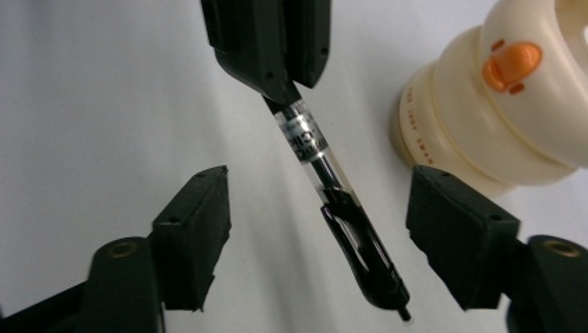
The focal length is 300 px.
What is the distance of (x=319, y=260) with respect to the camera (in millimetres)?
166

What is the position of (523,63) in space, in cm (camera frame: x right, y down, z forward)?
(9.7, -4.3, 12.6)

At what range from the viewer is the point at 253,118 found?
0.590ft

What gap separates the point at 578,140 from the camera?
127 mm

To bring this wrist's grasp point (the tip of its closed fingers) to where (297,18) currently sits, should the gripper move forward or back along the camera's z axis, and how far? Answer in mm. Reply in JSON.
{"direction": "back", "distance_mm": 27}

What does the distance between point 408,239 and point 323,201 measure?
0.353 ft

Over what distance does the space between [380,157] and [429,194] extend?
11.8cm

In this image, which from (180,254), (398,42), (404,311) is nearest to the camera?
(180,254)

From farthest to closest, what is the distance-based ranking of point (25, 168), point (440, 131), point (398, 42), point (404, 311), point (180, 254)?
point (398, 42) > point (440, 131) > point (25, 168) > point (404, 311) > point (180, 254)

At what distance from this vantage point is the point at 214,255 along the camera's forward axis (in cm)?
7.9

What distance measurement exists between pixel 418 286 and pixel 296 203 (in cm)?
9.0

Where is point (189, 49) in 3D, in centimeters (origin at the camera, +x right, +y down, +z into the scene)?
(-6.3, -7.0, 18.1)

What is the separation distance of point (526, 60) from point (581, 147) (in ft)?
0.148

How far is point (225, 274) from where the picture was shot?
149mm

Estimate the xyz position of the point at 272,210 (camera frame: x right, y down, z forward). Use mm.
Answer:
(-12, 24, 166)

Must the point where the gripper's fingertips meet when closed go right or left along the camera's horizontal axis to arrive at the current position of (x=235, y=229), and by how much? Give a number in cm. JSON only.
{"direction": "left", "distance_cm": 3.9}

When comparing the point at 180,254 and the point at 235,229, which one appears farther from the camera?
the point at 235,229

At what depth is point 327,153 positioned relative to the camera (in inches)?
4.08

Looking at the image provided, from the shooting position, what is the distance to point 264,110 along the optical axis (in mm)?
184

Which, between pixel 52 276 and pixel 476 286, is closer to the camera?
pixel 476 286

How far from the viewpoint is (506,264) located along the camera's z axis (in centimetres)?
6.7

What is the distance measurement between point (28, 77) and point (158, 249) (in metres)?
0.145

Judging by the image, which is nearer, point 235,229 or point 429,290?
point 235,229

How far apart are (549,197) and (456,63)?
16.4 cm

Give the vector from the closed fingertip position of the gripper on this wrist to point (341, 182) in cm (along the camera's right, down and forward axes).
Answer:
(0.8, -0.1, -0.7)

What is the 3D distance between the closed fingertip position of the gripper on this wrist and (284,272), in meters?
0.068

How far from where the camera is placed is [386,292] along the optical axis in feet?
0.352
